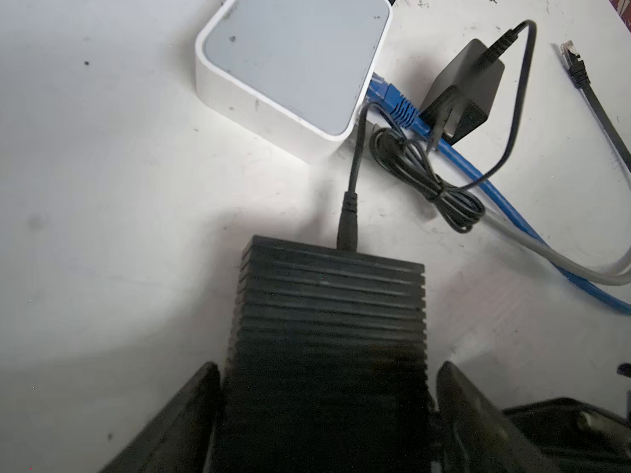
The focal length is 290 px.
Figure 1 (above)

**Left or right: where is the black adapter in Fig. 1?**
Right.

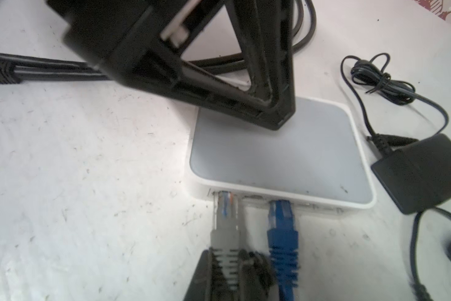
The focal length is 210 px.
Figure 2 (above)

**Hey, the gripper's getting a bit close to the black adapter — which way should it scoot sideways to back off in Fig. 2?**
Left.

